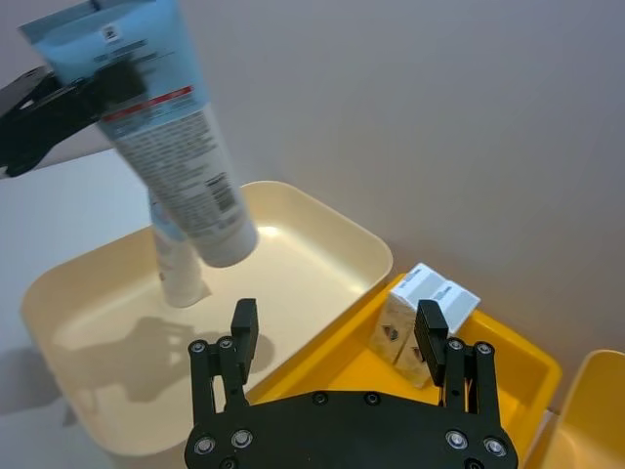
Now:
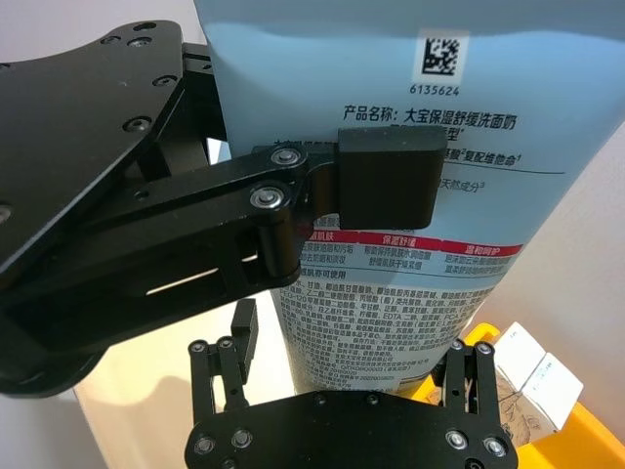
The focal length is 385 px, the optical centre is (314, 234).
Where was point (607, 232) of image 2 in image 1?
[459, 166]
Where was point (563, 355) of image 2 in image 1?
[471, 281]
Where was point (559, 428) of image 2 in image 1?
[453, 332]
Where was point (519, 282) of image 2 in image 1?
[421, 230]
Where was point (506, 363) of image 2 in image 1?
[408, 293]
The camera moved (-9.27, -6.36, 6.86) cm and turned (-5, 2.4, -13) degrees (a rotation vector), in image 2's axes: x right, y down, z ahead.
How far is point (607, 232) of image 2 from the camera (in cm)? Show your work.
Match in image 1: (459, 166)
Lens distortion: small
Corrected for the turn = (459, 166) rotated by (5, -2.4, 13) degrees = (458, 165)
Parallax in x = 458 − 607 = -149 px
Pixels from centre = 458 − 314 = 144 px
Depth = (focal length × move right − pixels from centre × move ahead) / parallax = (385 × (-9.27) − 144 × 6.86) / (-149) = (-3568.95 − 987.84) / (-149) = -4556.79 / (-149) = 30.6 cm
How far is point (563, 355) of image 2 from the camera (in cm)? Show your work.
Match in image 1: (471, 281)
Lens distortion: small
Corrected for the turn = (471, 281) rotated by (5, -2.4, 13) degrees = (441, 278)
Parallax in x = 441 − 563 = -122 px
Pixels from centre = 441 − 314 = 127 px
Depth = (focal length × move right − pixels from centre × move ahead) / parallax = (385 × (-9.27) − 127 × 6.86) / (-122) = (-3568.95 − 871.22) / (-122) = -4440.17 / (-122) = 36.4 cm
